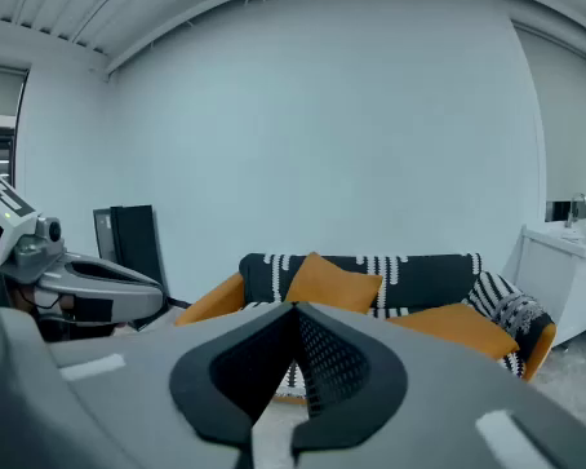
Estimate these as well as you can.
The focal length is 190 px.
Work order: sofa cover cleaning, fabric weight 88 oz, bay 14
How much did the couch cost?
The photo doesn't show what the couch cost, so I can't tell.
Depth to the point seen at (336,282), please.
It's about 0.91 m away.
Find the depth of the point seen at (454,327).
I'd say 0.66 m.
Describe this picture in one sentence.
A gripper with dark jaws is in the foreground of a room with a plain pale wall, a couch with orange cushions and a black-and-white patterned cover, and part of another robotic device at the left.
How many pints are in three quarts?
Six pints
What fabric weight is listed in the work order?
88 oz
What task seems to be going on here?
Unclear; the gripper appears empty
